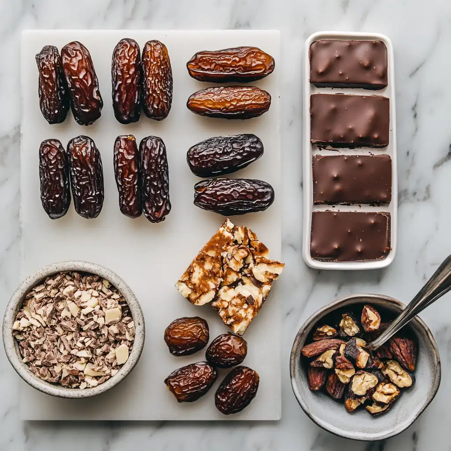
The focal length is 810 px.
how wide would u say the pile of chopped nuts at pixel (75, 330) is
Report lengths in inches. approximately 2.4 inches
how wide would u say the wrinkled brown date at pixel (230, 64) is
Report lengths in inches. approximately 0.7 inches
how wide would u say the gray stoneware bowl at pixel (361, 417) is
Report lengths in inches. approximately 3.0 inches
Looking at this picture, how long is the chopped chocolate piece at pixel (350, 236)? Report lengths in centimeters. approximately 4.3 centimeters
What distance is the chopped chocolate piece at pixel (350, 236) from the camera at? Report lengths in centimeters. approximately 43.7 centimeters
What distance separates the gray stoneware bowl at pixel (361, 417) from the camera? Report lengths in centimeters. approximately 41.8 centimeters
